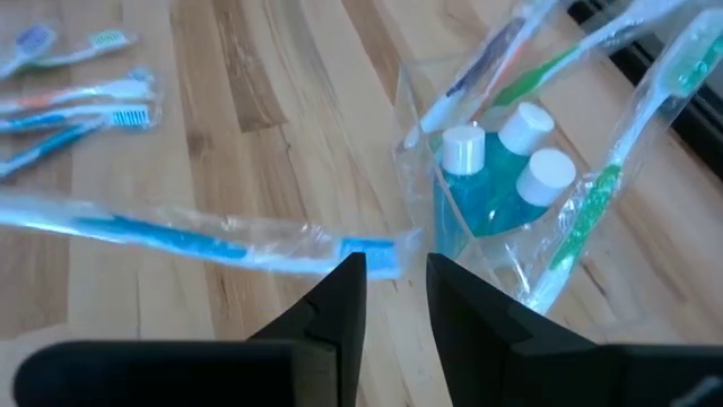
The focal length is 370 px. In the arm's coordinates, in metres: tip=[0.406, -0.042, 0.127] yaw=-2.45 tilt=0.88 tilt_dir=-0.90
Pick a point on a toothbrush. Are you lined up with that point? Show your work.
Toothbrush: pixel (679, 74)
Where the gripper would land, going straight down: (374, 343)
Offset right in the image ~ 0.114 m
Offset up in the image ~ 0.076 m
Image right, in the arm's axes = (cos(yaw), sin(yaw)) = (cos(-2.45), sin(-2.45)) = (-0.770, -0.638)
Image up, in the arm's axes = (-sin(yaw), cos(yaw)) = (0.638, -0.770)
Move = offset right * image right + offset up * image up = 0.114 * (-0.770, -0.638) + 0.076 * (0.638, -0.770) = (-0.039, -0.131) m
Goal = tip + move = (0.406, -0.042) + (-0.039, -0.131) = (0.367, -0.173) m
Length of the move = sqrt((-0.039)**2 + (-0.131)**2) = 0.137 m
Lined up (within 0.02 m)? 0.137 >= 0.02, so no
